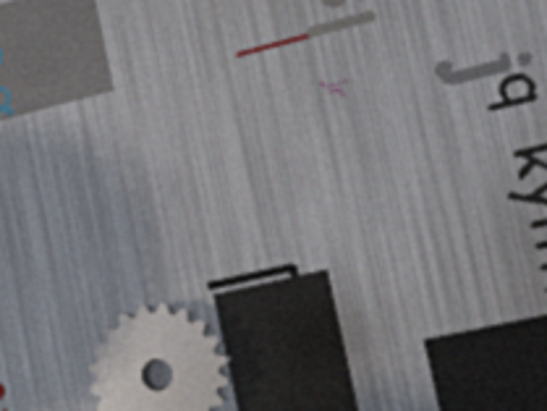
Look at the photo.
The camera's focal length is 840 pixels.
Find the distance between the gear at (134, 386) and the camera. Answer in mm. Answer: roughly 197mm
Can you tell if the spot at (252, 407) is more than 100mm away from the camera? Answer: yes
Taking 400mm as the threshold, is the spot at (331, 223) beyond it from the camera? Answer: no
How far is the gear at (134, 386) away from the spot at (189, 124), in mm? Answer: roughly 67mm
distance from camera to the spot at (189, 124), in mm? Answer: roughly 215mm
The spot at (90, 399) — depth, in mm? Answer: roughly 206mm
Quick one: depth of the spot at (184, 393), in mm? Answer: roughly 196mm
